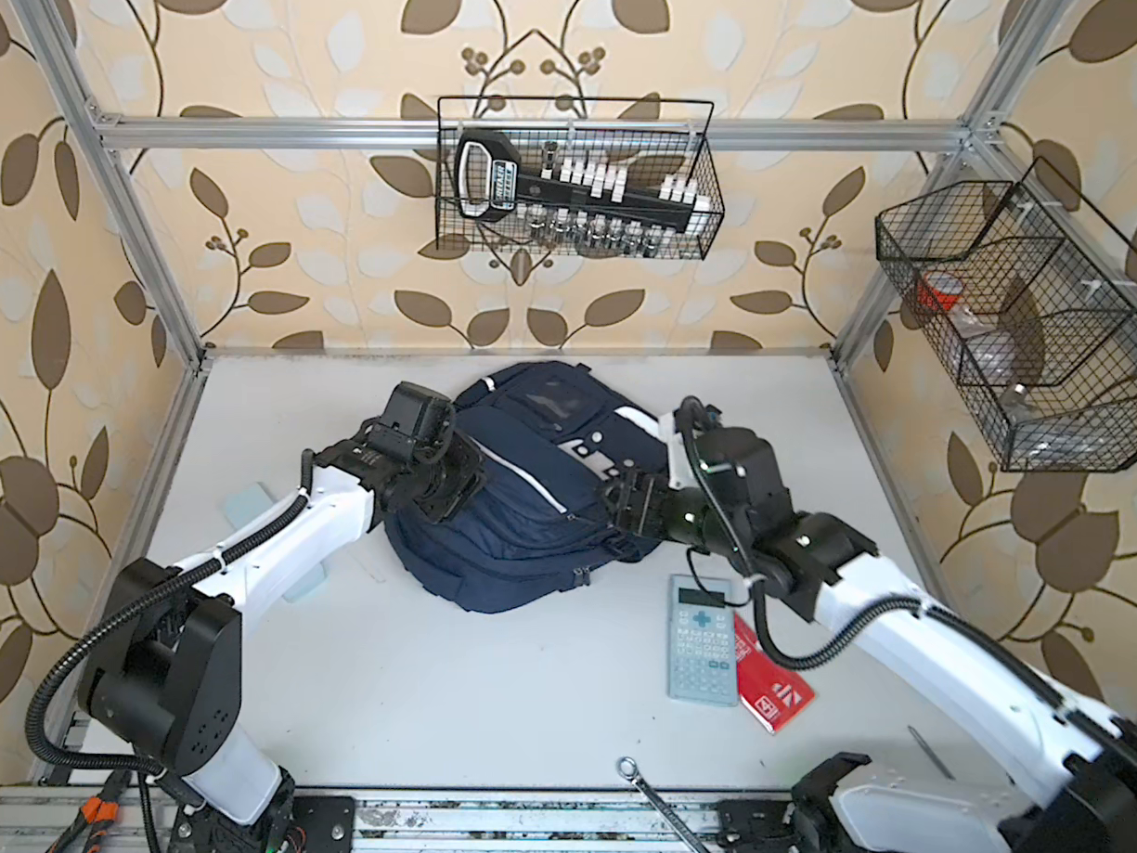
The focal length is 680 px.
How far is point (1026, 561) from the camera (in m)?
0.862
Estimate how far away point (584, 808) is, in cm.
77.9
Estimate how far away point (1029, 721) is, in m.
0.430
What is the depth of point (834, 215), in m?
1.051
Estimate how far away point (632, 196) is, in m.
0.845
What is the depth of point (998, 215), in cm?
85.8
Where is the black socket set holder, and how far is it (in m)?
(491, 180), 0.876 m
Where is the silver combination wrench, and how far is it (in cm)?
(627, 768), 80.0 cm
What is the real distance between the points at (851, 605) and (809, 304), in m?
0.805
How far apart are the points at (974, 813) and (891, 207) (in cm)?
67.8
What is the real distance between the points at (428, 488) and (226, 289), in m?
0.642
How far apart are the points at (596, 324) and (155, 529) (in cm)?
79.9
